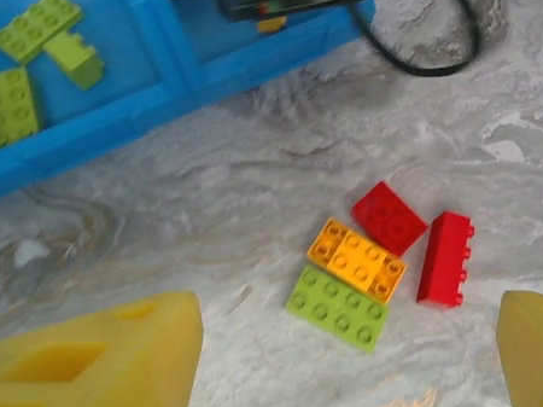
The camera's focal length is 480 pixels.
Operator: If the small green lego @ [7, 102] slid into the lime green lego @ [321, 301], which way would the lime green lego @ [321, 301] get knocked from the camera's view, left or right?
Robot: right
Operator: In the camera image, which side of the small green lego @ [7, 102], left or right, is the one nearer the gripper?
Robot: right
